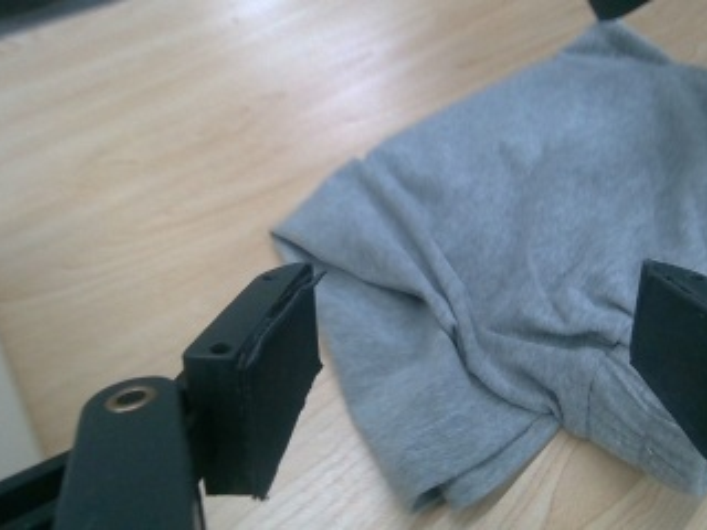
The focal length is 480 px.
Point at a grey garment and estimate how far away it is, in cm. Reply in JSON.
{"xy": [575, 274], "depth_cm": 18.8}
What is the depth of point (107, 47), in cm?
34.1
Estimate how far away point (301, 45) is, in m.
0.344
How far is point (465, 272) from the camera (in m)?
0.206
